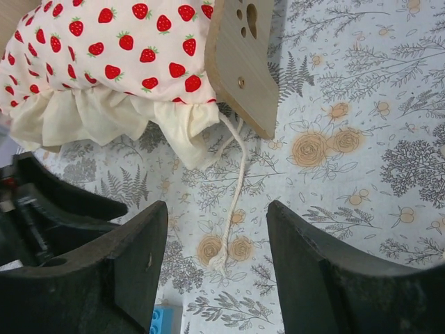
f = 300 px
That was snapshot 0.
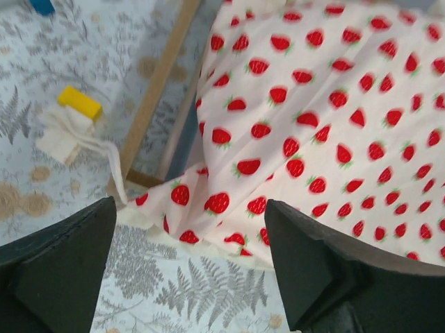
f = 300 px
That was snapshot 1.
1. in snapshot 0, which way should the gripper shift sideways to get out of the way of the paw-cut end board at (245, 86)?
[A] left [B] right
[A] left
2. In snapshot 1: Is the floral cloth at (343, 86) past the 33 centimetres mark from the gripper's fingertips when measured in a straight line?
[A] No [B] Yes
[A] No
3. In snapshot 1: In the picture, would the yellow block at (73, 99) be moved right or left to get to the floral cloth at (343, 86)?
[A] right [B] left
[A] right
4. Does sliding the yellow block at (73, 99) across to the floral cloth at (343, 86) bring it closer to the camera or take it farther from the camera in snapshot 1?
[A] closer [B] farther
[A] closer
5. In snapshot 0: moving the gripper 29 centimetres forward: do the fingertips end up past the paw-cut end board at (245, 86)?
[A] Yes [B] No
[A] Yes
